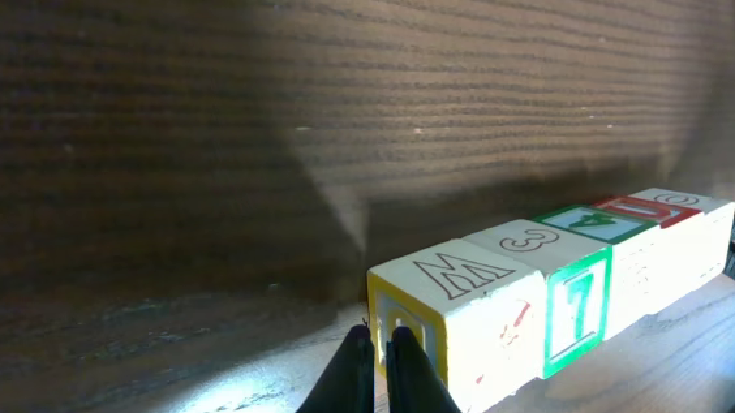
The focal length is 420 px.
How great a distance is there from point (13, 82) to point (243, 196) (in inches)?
1.55

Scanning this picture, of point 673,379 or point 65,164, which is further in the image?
point 673,379

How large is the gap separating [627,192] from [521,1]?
10.0 centimetres

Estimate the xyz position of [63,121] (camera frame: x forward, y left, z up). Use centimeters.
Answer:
(6.8, 4.8, 1.4)

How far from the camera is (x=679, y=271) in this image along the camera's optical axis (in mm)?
130

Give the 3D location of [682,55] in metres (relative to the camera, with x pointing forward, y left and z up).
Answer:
(0.176, -0.137, 0.066)

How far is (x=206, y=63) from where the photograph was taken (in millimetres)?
78

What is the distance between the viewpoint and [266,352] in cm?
9.7

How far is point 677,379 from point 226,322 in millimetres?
284

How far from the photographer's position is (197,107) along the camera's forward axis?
0.257 ft

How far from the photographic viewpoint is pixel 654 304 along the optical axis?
0.126 m

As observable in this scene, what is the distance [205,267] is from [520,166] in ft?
0.316

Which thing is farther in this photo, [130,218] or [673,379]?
[673,379]

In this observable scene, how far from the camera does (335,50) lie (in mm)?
91

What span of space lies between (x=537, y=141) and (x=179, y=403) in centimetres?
12.1

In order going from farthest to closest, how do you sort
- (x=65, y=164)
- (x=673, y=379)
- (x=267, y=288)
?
(x=673, y=379)
(x=267, y=288)
(x=65, y=164)

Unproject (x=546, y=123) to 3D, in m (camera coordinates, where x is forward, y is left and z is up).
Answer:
(0.135, -0.058, 0.027)

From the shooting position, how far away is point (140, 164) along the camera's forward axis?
7.5cm

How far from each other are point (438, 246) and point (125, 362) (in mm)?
75

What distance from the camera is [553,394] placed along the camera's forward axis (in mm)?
173

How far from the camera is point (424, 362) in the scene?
2.97 inches

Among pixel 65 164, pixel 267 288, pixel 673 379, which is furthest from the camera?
pixel 673 379

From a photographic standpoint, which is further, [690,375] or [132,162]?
[690,375]
